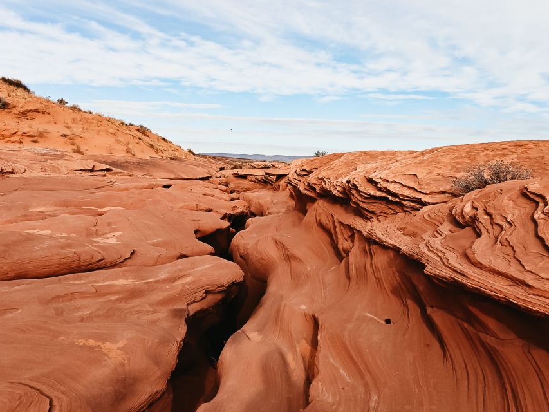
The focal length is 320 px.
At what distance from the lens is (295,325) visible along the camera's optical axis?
5.54 m

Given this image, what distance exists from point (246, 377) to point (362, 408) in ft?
5.36

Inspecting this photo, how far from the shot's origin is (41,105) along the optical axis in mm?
21592

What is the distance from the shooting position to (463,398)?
11.2 ft

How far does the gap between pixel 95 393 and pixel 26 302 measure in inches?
69.1

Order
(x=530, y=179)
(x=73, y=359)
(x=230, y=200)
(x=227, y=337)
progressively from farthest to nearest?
(x=230, y=200) > (x=227, y=337) > (x=530, y=179) > (x=73, y=359)

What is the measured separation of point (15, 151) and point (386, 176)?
1460 cm

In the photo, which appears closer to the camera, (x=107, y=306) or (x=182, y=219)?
(x=107, y=306)

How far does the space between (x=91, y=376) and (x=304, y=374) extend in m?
2.69

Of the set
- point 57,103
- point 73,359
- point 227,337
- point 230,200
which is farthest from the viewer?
point 57,103

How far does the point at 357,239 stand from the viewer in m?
6.88

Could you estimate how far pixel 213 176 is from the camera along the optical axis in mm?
21027

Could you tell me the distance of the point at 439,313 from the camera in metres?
4.08

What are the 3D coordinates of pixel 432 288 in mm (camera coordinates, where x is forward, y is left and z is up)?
(4279, -2089, -1088)

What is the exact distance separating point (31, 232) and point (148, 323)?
335 cm

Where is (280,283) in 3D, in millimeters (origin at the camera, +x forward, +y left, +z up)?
(7640, -136, -1833)

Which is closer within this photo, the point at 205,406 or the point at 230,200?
the point at 205,406

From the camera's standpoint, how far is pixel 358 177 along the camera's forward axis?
7.45m

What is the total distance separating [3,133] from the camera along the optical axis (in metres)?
17.6

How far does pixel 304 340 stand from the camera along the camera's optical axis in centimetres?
526

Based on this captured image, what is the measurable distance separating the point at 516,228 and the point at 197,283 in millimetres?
5094

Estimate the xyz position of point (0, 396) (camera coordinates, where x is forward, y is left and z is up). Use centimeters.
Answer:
(302, 256, -178)

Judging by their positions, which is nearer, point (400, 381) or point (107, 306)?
point (400, 381)
